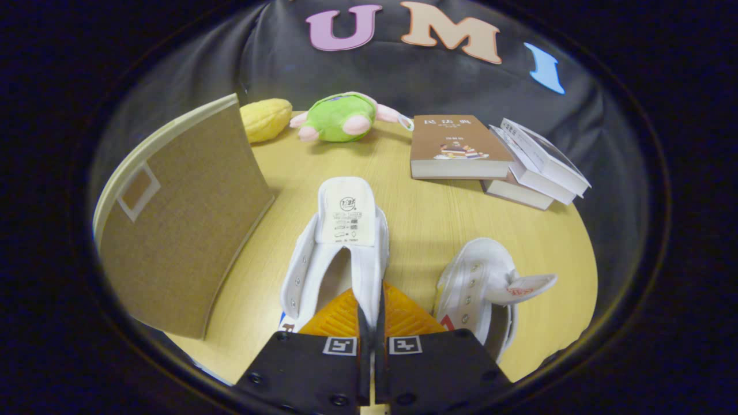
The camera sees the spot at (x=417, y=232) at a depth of 0.231 m.
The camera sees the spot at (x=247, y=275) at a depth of 0.170 m.
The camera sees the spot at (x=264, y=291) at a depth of 0.163 m.
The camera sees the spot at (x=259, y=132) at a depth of 0.332 m.
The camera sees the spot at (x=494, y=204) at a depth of 0.270 m.
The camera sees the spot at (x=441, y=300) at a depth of 0.144 m.
